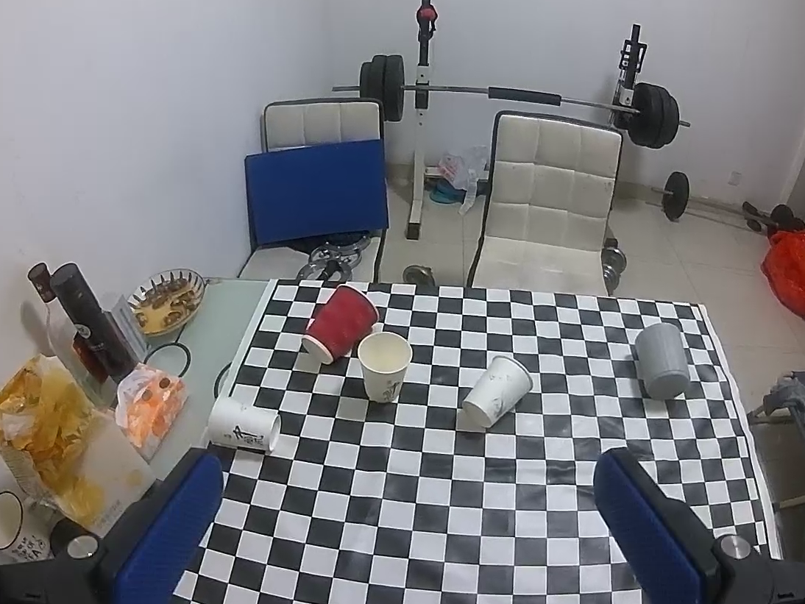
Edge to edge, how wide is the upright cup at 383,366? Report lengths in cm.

Best guess: 7.0 cm.

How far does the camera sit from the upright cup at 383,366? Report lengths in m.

That's 0.621 m.

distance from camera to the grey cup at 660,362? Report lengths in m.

It's roughly 0.630 m from the lens.

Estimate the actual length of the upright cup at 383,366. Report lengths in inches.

Approximately 4.0 in.

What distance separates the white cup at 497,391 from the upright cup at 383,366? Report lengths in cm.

The distance is about 16.2 cm.

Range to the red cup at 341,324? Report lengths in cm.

I'd say 70.3 cm.

